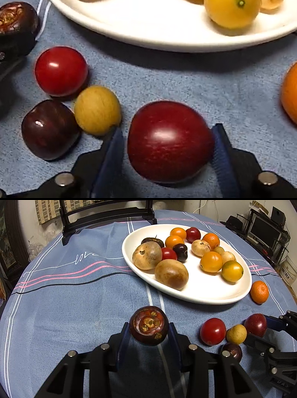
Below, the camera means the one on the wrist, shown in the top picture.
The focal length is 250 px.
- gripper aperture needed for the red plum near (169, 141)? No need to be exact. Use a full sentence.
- Measured across, the red plum near (169, 141) comes to 0.04 m.
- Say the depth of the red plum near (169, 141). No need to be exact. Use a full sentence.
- The z-distance from the camera to the red plum near (169, 141) is 0.10 m.
